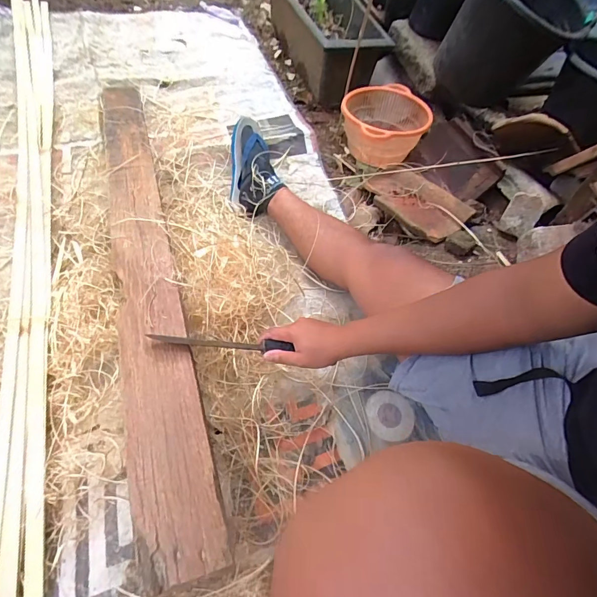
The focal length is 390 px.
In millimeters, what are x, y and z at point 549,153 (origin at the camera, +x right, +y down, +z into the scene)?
(610, -352, 946)

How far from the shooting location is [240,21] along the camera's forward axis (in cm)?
146.0

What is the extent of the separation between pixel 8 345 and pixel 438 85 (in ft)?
3.91

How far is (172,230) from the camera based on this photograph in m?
0.78

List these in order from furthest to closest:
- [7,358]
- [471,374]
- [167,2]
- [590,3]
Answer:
[590,3] > [167,2] > [7,358] > [471,374]

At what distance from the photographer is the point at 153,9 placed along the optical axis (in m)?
1.41

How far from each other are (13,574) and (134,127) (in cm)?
95.9

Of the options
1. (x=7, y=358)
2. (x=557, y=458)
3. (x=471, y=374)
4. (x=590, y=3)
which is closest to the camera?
(x=557, y=458)

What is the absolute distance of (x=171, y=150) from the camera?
1052 mm

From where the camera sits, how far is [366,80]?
4.085ft

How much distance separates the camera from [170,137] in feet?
3.62

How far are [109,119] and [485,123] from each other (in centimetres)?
99.0

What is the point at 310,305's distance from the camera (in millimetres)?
792

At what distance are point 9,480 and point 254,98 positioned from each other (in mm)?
1178

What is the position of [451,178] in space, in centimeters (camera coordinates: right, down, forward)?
(43.0, -33.6, 109.2)

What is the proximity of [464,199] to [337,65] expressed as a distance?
543mm

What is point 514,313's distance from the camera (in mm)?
449

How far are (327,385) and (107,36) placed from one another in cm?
138.2

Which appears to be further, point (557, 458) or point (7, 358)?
point (7, 358)

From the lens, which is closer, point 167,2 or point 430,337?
point 430,337

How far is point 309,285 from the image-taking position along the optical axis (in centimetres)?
83.0

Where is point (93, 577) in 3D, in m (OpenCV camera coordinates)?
(-0.273, 0.372, 0.522)

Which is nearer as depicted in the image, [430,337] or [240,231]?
[430,337]
